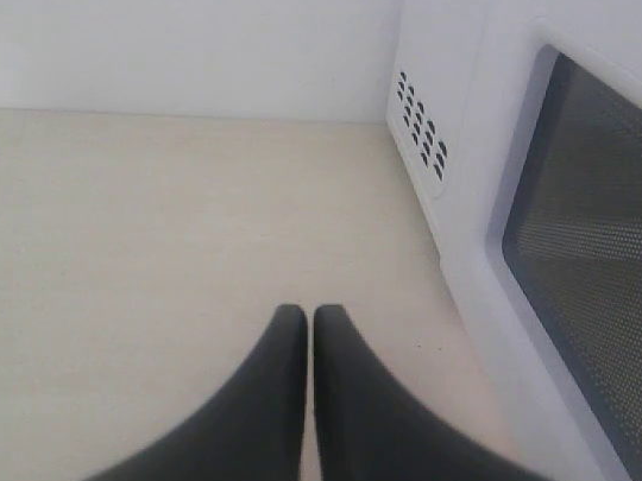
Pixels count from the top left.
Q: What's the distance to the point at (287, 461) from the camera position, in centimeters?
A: 6.3 centimeters
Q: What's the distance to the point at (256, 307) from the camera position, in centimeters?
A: 41.6 centimeters
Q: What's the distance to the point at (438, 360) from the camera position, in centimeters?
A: 38.6 centimeters
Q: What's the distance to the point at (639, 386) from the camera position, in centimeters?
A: 24.4 centimeters
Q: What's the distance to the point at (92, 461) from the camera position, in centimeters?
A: 30.8 centimeters
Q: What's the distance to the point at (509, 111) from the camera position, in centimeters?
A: 34.7 centimeters
